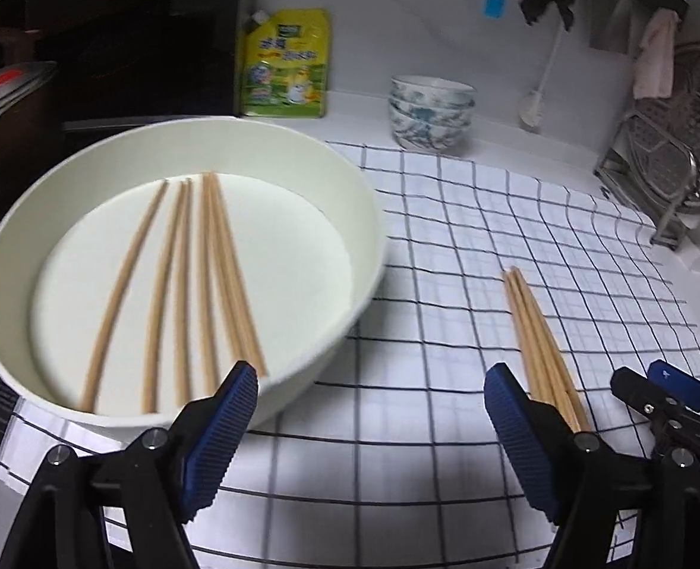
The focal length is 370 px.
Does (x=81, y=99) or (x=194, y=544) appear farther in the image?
(x=81, y=99)

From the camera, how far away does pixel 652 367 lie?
180mm

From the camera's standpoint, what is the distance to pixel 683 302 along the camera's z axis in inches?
13.59

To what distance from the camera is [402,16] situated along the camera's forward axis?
1.434 ft

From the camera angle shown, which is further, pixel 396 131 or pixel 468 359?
pixel 396 131

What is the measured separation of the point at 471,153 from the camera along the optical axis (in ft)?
1.714

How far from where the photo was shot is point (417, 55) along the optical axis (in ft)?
1.577

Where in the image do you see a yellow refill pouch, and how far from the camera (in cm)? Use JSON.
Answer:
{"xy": [286, 63], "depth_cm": 47.5}

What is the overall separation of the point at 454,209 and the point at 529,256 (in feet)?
0.330

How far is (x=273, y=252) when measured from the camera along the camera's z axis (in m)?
0.276

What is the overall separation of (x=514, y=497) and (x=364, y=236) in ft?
0.670

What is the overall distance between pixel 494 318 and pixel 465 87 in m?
0.357

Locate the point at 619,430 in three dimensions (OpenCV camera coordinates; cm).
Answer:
(21.7, 12.3, 22.0)

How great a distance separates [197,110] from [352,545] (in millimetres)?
561

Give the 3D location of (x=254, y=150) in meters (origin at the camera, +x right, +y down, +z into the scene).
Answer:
(-0.092, -0.126, 0.320)

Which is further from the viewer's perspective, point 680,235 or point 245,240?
point 680,235

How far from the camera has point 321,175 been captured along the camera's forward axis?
299 mm

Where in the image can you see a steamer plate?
[699,135]

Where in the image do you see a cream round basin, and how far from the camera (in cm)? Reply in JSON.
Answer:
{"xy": [349, 182], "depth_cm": 27.2}

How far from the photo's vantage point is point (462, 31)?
44.5 cm
